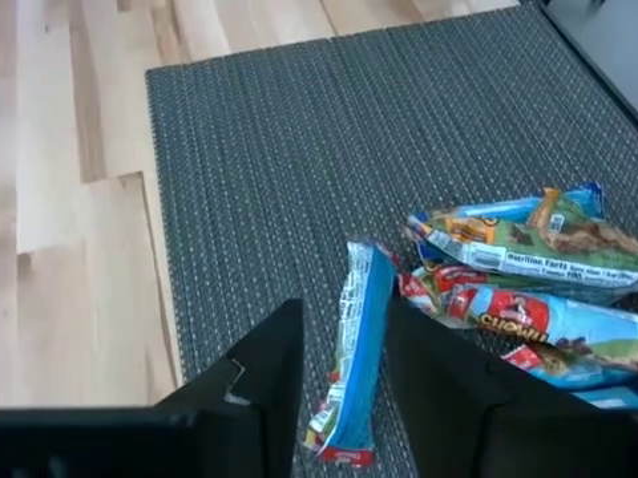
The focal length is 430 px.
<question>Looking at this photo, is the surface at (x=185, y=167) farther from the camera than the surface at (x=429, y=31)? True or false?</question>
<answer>False</answer>
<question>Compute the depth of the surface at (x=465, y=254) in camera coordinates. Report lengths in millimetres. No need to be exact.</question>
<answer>About 241 mm</answer>
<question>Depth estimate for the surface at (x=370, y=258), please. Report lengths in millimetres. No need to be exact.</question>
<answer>About 250 mm</answer>
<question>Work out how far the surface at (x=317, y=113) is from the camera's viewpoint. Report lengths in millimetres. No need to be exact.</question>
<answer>About 335 mm</answer>
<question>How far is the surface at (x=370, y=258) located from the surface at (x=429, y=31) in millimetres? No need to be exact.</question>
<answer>About 245 mm</answer>
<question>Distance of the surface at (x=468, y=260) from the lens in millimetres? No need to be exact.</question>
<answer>About 242 mm</answer>
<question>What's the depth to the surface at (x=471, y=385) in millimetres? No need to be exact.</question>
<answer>About 64 mm</answer>
